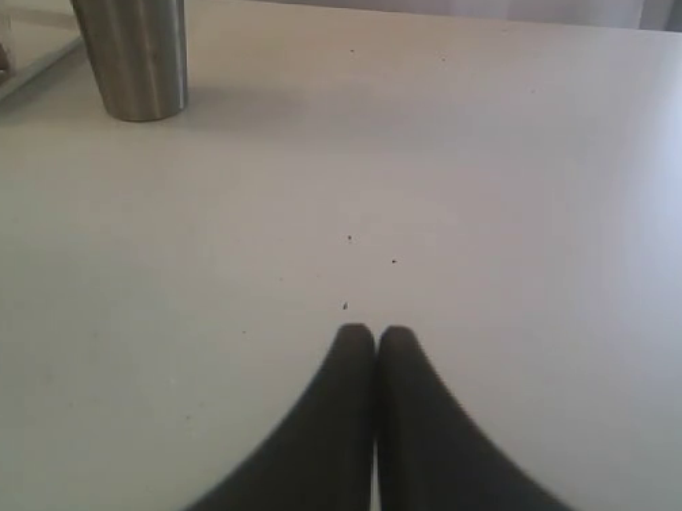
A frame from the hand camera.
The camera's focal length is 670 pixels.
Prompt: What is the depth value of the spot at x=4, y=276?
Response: 37.0 centimeters

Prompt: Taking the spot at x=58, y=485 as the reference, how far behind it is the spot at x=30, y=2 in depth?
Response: 41.1 centimeters

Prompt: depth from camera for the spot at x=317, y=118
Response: 51.5 centimeters

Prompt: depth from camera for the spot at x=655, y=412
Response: 30.1 centimeters

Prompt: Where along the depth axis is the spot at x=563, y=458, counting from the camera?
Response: 28.2 centimeters

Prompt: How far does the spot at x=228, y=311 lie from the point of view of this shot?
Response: 34.9 centimeters

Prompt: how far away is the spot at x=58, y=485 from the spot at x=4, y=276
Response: 14.3 centimeters

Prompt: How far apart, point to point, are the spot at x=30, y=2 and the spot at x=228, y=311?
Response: 51.2 centimeters

